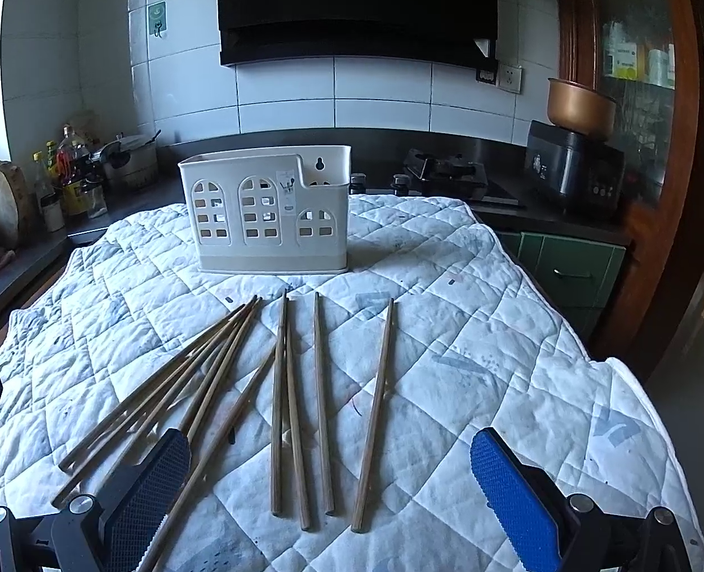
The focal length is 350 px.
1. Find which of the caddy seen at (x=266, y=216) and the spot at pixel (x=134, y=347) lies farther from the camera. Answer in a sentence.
When the caddy seen at (x=266, y=216) and the spot at pixel (x=134, y=347) are compared by camera distance, the farther is the caddy seen at (x=266, y=216).
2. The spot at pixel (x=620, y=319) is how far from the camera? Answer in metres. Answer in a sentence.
The spot at pixel (x=620, y=319) sits 0.849 m from the camera.
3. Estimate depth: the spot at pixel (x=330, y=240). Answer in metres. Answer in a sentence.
The spot at pixel (x=330, y=240) appears at a camera distance of 0.400 m.
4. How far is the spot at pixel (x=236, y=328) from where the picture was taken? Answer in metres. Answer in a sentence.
The z-distance from the camera to the spot at pixel (x=236, y=328) is 0.314 m.
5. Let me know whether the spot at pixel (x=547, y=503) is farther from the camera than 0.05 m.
yes
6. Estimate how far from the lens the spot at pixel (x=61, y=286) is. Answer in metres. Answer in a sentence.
In camera coordinates, the spot at pixel (x=61, y=286) has a depth of 0.414 m.
